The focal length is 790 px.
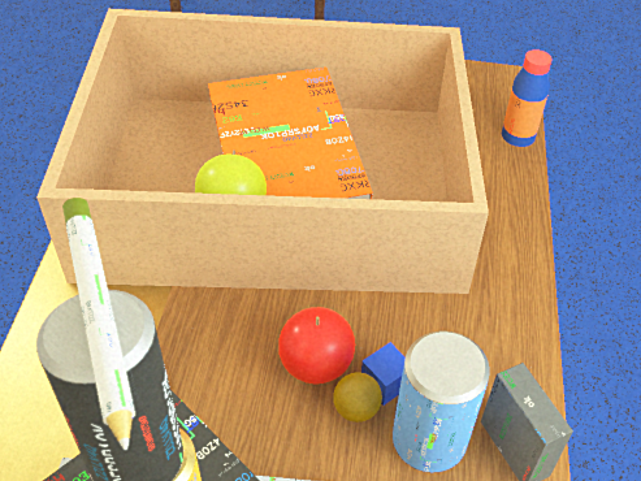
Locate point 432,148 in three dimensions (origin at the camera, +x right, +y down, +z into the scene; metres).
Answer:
(0.135, -0.111, 0.948)

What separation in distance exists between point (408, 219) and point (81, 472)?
0.341 meters

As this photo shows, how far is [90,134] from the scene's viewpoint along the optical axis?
32.48 inches

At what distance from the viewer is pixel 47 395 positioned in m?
0.725

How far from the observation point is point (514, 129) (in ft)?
3.094

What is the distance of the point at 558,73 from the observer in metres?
2.282

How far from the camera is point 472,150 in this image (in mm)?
773

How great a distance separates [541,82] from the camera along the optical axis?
2.927 feet

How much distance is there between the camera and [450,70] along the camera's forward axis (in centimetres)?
89.4

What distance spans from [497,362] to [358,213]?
0.197m

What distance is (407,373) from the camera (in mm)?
603

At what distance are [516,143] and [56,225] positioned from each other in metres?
0.533

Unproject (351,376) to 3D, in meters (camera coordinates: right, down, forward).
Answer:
(0.028, 0.118, 0.693)

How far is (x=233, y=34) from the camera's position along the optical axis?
922 millimetres

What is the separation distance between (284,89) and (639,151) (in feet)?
4.791

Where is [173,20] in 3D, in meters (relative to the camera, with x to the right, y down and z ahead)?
(-0.164, -0.249, 0.911)
